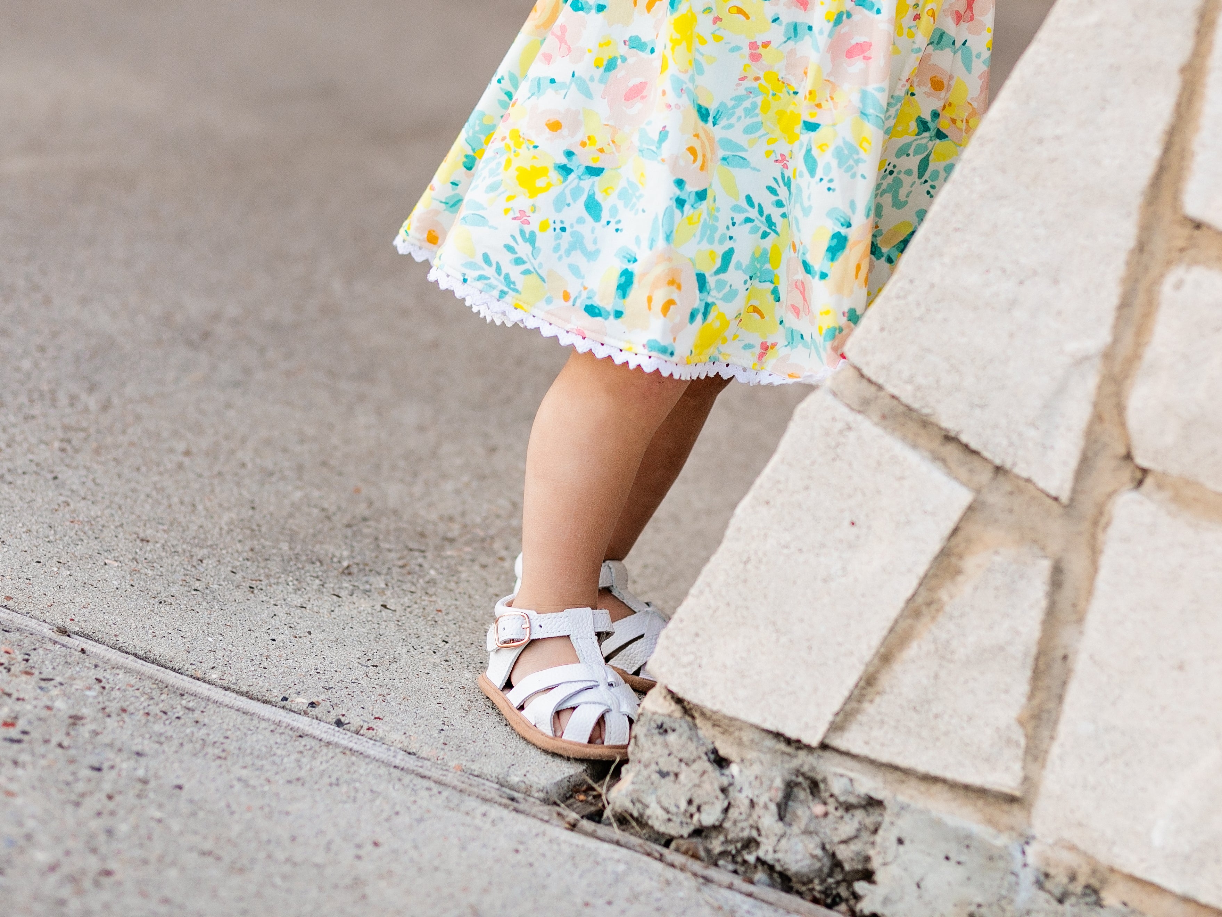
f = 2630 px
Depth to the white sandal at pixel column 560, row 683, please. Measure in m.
1.37m

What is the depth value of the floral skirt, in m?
1.33m

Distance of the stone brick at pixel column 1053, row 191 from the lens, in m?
1.20m

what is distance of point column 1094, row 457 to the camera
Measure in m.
1.21m

